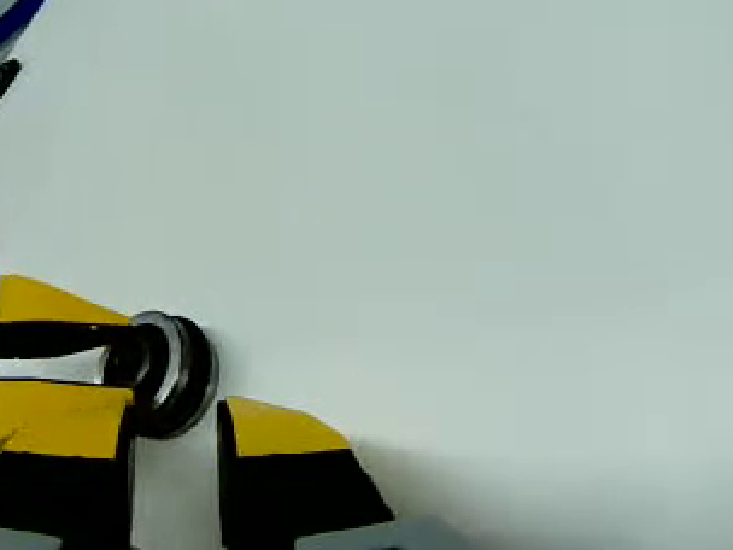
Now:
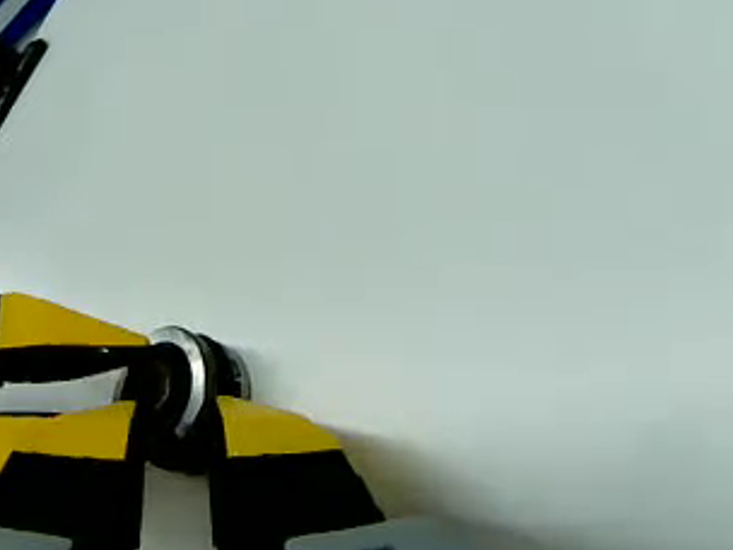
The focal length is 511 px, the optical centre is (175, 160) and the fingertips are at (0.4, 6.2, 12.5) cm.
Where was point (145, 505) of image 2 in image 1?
[136, 480]
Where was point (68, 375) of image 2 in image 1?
[56, 352]
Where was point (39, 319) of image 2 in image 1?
[35, 298]
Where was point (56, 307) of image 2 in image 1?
[50, 288]
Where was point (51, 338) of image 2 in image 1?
[47, 315]
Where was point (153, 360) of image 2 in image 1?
[135, 337]
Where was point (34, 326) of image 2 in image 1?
[31, 304]
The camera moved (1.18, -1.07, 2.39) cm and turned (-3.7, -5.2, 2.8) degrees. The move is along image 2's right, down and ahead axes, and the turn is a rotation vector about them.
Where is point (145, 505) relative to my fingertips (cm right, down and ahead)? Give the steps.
In image 1: (136, 480)
Lens distortion: too large to triangulate
Depth ~ 13.6 cm
Right of the camera ~ -1.0 cm
Down from the camera ~ 11.0 cm
From the fingertips = (right, down, depth) - fingertips = (-1.0, 11.0, 13.6) - (0.4, 6.2, 12.5) = (-1.4, 4.8, 1.1) cm
Between the fingers? no
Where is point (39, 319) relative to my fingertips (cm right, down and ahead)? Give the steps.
In image 1: (35, 298)
Lens distortion: small
Without the rotation = (35, 298) rotated by (3.7, 5.2, -2.8) degrees = (91, 266)
Shift in y = 266 - 319 = -53 px
Pixels from centre = 266 - 160 = 106 px
Depth = (focal length * move down - pixels from centre * move ahead) / shift = (511 * (-1.07) - 106 * 2.39) / (-53) = (-546.77 - 253.34) / (-53) = -800.11 / (-53) = 15.1 cm
Right of the camera ~ -4.3 cm
Down from the camera ~ 5.0 cm
From the fingertips = (right, down, depth) - fingertips = (-4.3, 5.0, 15.1) - (0.4, 6.2, 12.5) = (-4.7, -1.2, 2.6) cm
Between the fingers? no
